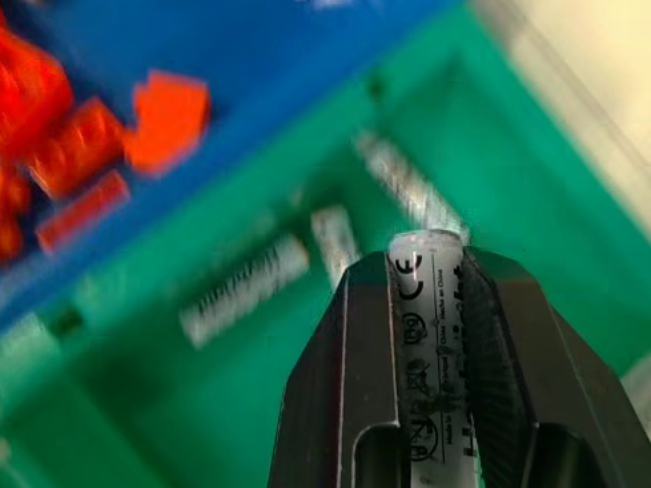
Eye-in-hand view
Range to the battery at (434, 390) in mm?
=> 84
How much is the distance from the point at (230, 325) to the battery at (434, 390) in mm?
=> 101
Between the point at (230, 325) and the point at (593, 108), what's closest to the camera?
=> point at (230, 325)
